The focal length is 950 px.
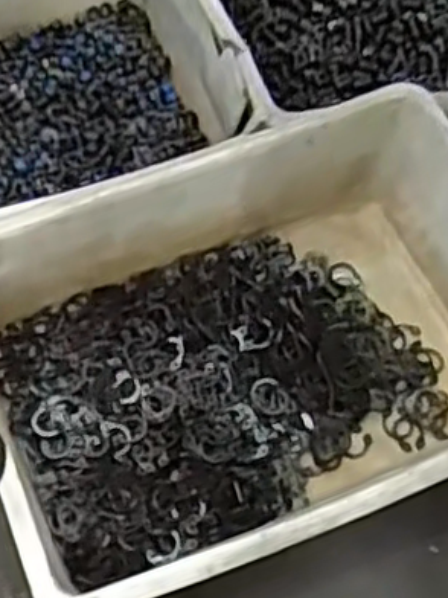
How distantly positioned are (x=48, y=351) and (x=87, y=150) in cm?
10.3

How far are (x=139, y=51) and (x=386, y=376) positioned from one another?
18.9 cm

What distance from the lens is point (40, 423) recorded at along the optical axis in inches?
13.54

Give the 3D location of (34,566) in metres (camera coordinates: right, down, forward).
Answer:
(-0.056, 0.079, 0.273)

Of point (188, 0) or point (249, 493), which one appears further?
point (188, 0)

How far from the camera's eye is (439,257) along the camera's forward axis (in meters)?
0.389

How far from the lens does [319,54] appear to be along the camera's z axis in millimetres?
444

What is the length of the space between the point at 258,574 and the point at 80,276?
0.131 metres

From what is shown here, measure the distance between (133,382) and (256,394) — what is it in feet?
0.153

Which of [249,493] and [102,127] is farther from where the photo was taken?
[102,127]

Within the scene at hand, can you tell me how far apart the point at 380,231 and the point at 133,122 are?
11.8 centimetres

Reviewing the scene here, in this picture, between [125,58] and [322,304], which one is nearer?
[322,304]

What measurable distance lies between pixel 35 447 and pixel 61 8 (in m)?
0.217

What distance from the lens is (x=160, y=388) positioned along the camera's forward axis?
0.356 metres

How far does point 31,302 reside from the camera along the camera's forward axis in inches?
14.42

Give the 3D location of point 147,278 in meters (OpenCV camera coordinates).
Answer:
(-0.031, -0.008, 0.384)

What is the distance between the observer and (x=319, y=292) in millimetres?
386

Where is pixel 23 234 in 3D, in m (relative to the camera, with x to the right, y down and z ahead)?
(-0.071, -0.023, 0.337)

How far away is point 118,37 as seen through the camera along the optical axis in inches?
17.61

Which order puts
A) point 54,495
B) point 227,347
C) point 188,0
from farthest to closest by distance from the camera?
point 188,0
point 227,347
point 54,495

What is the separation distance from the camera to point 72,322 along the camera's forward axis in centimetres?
37.1

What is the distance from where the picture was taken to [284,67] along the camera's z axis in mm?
439

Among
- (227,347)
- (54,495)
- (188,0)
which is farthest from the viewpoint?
(188,0)
